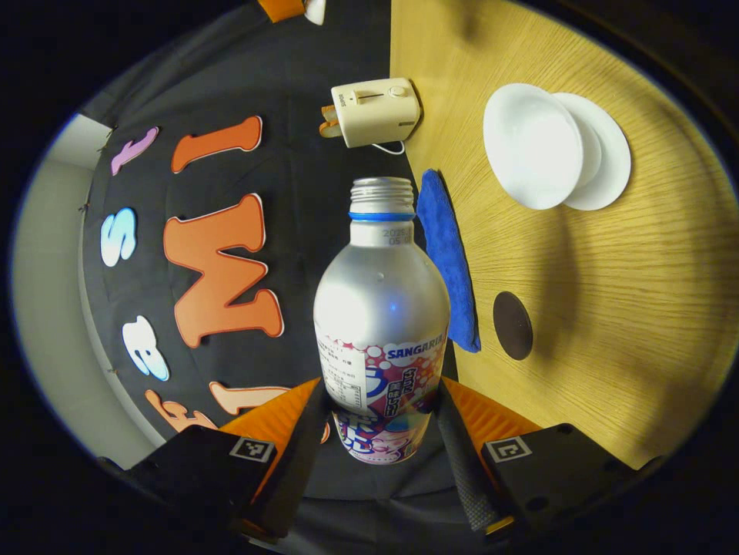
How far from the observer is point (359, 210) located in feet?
0.308

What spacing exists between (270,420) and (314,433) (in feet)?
0.075

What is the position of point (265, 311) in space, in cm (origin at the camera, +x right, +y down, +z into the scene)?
(-22.9, 8.2, 50.0)

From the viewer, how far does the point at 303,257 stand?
0.519m

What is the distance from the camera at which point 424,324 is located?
91mm

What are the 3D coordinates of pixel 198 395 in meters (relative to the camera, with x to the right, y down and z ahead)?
(-0.503, 0.385, 0.510)

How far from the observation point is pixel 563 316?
15.5 cm

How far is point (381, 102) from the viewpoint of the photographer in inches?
12.06

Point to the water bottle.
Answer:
(381, 324)

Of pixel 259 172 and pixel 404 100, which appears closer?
pixel 404 100

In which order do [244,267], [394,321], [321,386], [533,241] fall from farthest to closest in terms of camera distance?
1. [244,267]
2. [533,241]
3. [321,386]
4. [394,321]

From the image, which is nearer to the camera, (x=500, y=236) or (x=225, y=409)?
(x=500, y=236)

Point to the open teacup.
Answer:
(533,146)

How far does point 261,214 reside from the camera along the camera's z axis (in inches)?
20.11

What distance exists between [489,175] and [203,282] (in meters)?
0.614

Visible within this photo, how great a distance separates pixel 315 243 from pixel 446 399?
1.543ft

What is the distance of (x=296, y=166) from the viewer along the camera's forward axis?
531 mm

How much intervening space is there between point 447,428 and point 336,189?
55.7 cm

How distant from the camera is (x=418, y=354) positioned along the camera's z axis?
0.093 meters
